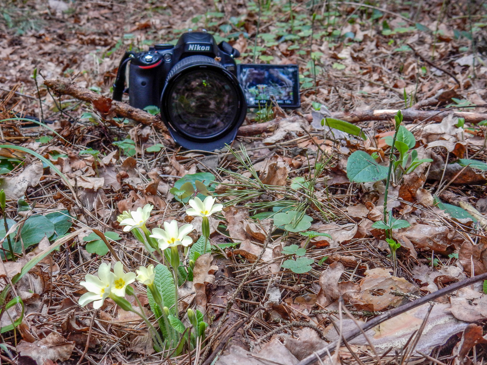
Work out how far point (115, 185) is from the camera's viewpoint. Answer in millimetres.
423 mm
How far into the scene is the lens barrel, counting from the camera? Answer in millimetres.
491 mm
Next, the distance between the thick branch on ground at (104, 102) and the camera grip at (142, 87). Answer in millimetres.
57 mm
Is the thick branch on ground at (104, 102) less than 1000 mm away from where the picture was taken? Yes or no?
yes
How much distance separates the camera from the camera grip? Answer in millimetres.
521 mm
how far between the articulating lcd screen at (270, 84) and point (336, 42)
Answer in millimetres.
259 mm
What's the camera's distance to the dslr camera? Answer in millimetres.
486 mm
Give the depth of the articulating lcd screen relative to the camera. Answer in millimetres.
548 mm
